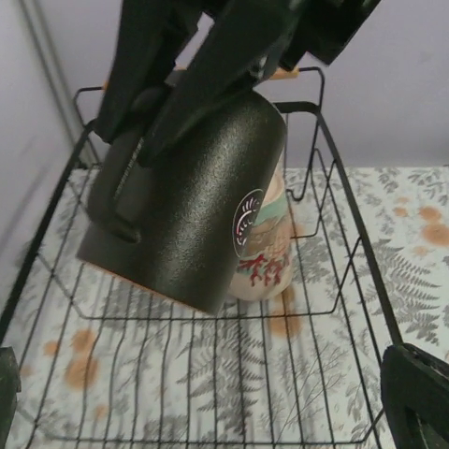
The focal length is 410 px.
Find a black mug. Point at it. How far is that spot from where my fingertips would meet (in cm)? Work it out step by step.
Where the fingertips would meet: at (196, 369), depth ≈ 9.5 cm
Black mug: at (171, 208), depth ≈ 18.3 cm
Ahead = object depth - fingertip depth = 18.3 - 9.5 = 8.8 cm
Right of the fingertips ≈ -0.9 cm
Down from the fingertips ≈ -4.1 cm
Straight-line distance = √(ahead² + right² + down²) = √(8.8² + (-0.9)² + (-4.1)²) = 9.7 cm
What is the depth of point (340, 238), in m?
0.553
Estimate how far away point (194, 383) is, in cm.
43.4
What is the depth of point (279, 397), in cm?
41.4
